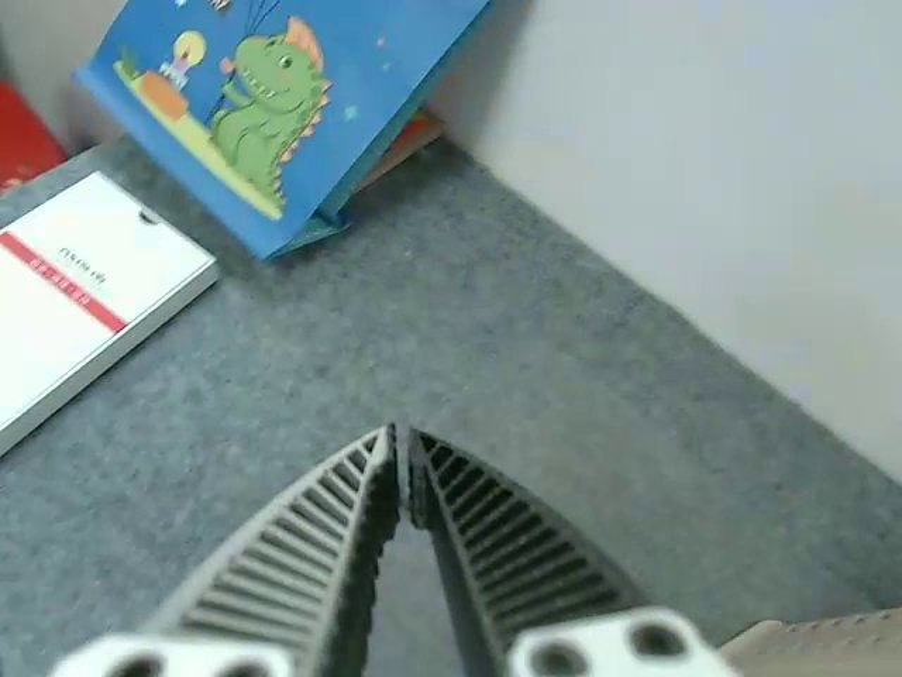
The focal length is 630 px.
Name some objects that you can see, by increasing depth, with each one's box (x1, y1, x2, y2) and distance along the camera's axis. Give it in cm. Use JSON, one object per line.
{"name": "red object", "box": [0, 231, 127, 333], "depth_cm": 37.1}
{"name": "white box", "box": [0, 172, 218, 456], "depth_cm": 37.7}
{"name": "blue dinosaur gift bag", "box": [76, 0, 489, 258], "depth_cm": 40.9}
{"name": "orange book", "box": [357, 109, 443, 190], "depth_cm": 53.2}

